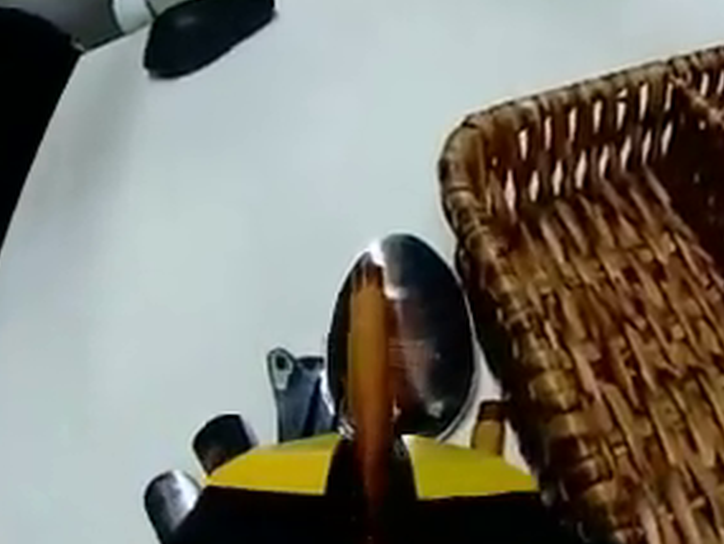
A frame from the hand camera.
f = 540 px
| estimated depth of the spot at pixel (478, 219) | 12.6 cm |
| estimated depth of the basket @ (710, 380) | 13.0 cm |
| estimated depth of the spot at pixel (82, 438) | 17.2 cm |
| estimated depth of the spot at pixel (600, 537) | 8.0 cm |
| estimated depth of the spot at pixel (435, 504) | 8.8 cm |
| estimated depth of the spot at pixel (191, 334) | 19.2 cm |
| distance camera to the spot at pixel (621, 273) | 16.0 cm |
